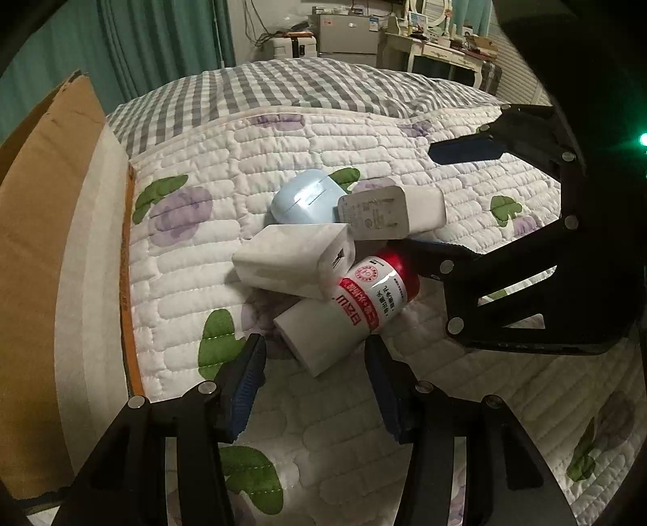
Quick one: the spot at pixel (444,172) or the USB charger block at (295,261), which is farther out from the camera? That would be the spot at pixel (444,172).
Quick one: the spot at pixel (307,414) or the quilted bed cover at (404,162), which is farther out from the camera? That would be the quilted bed cover at (404,162).
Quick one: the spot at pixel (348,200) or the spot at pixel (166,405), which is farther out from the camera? That would be the spot at pixel (348,200).
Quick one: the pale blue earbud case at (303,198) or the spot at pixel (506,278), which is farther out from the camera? That would be the pale blue earbud case at (303,198).
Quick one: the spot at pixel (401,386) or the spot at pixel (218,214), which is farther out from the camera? That would be the spot at pixel (218,214).
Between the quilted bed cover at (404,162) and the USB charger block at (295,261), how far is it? 14.8 cm or so.
